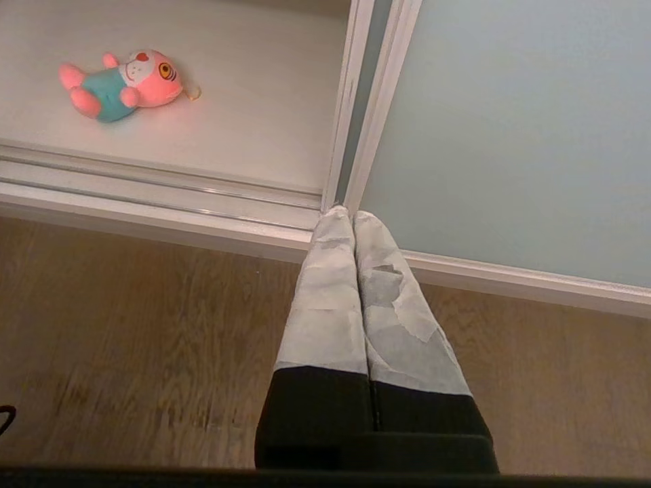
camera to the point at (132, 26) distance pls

83 centimetres.

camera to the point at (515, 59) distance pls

36 centimetres.

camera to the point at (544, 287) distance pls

71 centimetres.

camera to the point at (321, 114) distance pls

79 centimetres.

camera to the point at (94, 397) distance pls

62 centimetres.

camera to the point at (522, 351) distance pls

72 centimetres.

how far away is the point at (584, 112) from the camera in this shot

41 centimetres.

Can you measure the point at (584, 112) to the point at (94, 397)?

70 centimetres.

